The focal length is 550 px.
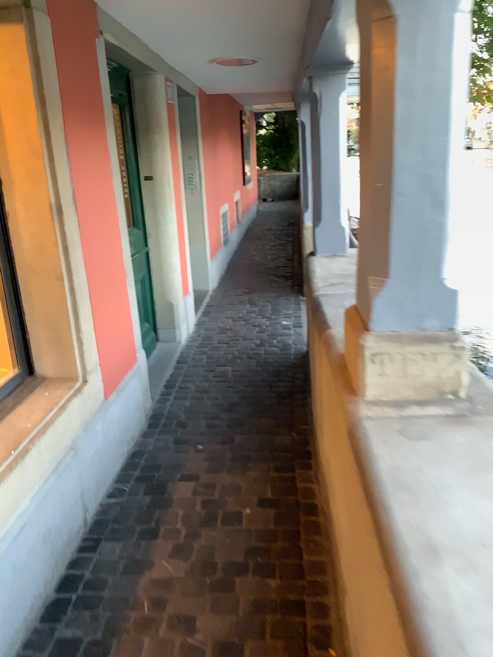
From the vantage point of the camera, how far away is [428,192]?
1.38 meters

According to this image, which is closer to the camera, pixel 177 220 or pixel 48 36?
pixel 48 36

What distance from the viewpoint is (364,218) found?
4.73 ft

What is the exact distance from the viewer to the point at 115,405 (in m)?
2.58

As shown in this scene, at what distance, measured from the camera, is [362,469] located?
122cm

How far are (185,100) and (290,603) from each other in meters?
4.18

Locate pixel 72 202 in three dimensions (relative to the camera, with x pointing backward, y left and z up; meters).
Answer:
(-2.11, 0.67, 0.46)

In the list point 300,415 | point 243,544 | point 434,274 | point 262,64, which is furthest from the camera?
point 262,64

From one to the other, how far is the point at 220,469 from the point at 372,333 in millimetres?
1313

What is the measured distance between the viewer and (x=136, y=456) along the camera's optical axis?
266 centimetres

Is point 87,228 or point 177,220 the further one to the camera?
point 177,220

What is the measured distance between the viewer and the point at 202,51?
3.62 meters

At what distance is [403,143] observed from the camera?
1.35m

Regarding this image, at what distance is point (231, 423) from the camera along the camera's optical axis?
2973 millimetres

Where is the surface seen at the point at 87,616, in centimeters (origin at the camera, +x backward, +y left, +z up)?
(-173, 50, -93)

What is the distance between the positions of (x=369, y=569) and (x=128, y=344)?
1.86 m

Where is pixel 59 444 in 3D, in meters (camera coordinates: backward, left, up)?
(-1.98, 0.67, -0.44)

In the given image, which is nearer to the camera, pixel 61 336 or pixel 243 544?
pixel 243 544

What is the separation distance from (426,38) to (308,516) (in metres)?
1.70

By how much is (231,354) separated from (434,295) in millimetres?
2663

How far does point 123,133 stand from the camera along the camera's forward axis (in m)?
3.74

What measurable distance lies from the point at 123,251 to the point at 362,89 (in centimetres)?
181

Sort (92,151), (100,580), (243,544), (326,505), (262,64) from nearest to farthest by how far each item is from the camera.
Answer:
(326,505) < (100,580) < (243,544) < (92,151) < (262,64)
